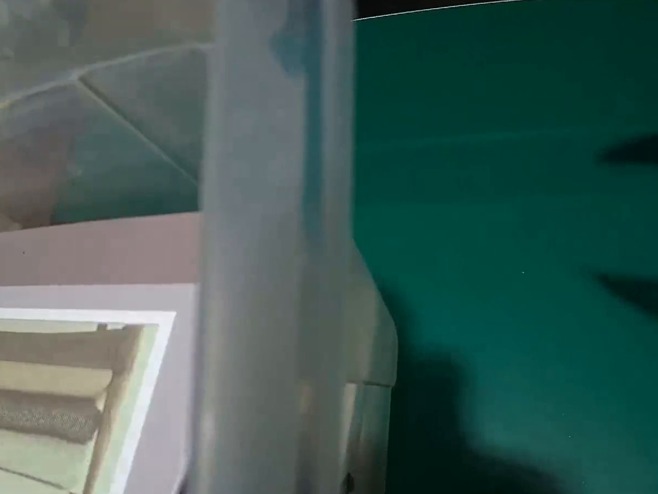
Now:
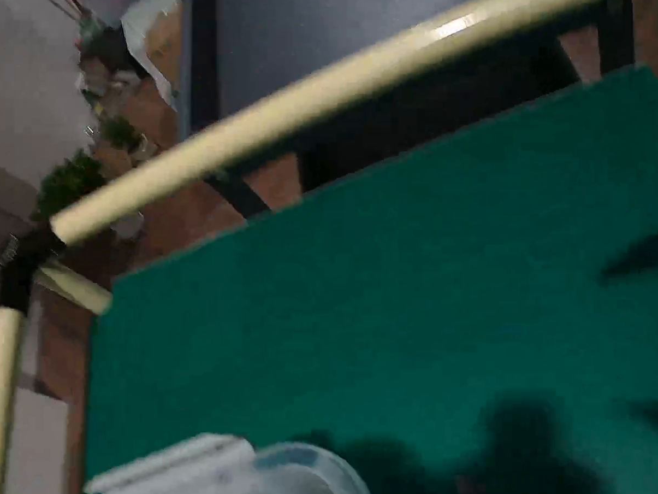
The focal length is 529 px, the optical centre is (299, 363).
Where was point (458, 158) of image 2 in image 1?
[494, 25]
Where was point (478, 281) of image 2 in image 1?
[485, 137]
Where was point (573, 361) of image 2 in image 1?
[552, 225]
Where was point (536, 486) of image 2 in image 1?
[491, 326]
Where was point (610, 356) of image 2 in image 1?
[587, 228]
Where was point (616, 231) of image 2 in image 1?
[621, 124]
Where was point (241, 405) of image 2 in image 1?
hidden
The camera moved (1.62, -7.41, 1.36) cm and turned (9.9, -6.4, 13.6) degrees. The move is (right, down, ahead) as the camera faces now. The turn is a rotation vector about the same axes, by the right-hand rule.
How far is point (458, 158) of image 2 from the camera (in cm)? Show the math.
Same point in image 1: (494, 25)
Lens distortion: too large to triangulate
Estimated depth ≈ 40.9 cm
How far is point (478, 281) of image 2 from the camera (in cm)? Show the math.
Same point in image 1: (485, 137)
Lens distortion: too large to triangulate
Estimated depth ≈ 37.0 cm
